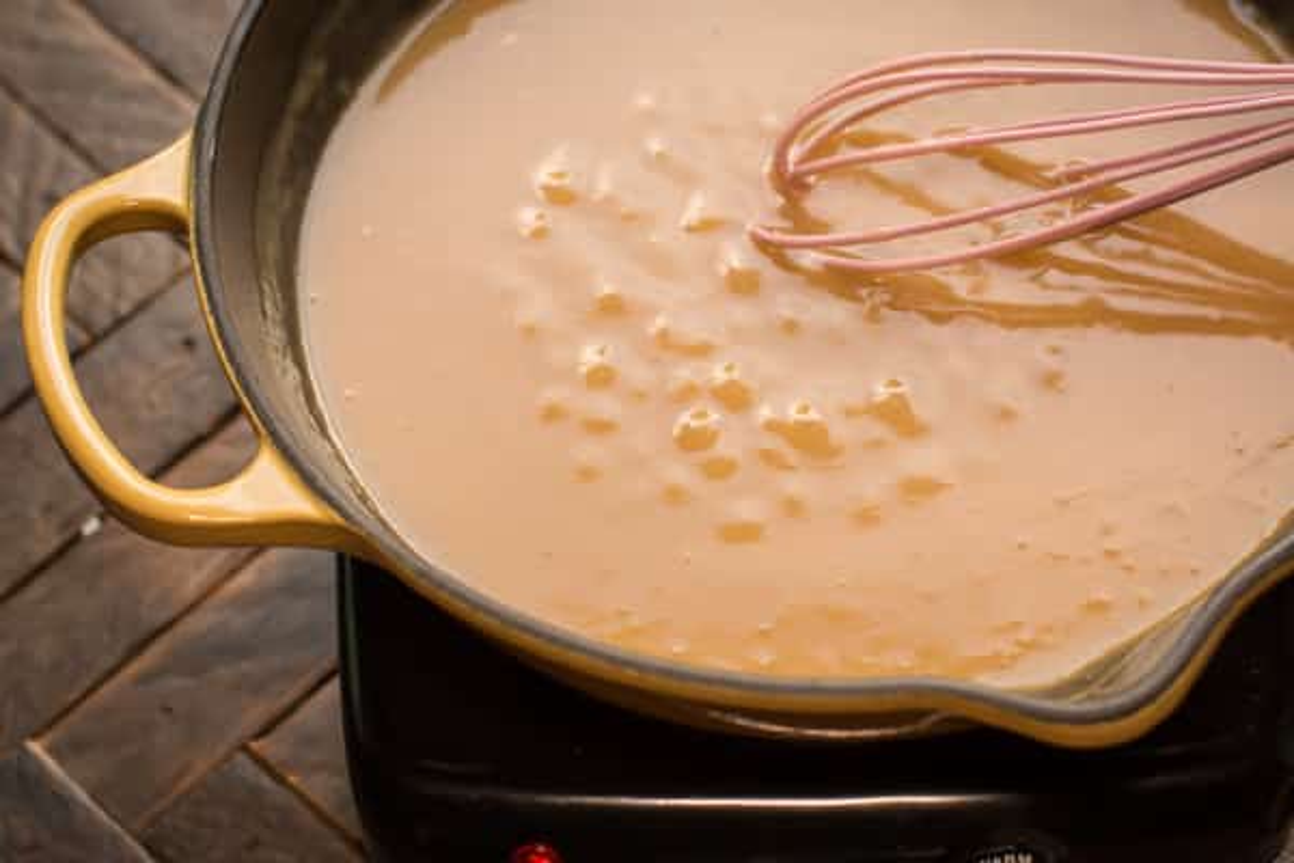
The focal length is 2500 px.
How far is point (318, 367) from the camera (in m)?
0.725
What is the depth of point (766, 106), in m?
0.763
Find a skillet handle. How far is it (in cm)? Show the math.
Pixel: (78, 426)
Opposite edges: (61, 206), (229, 542)
Apparent span = √((229 − 61)² + (542 − 206)²) = 376 px
Actual span ≈ 9.5 cm
Depth = focal length × actual span / apparent span = 2500 × 9.5 / 376 = 63.2 cm
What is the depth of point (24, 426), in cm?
91.6
